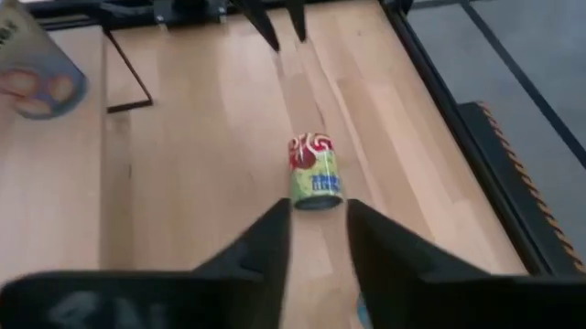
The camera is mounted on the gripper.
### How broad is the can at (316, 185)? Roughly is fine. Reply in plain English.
6 cm wide.

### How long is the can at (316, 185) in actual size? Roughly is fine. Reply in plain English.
close to 10 cm

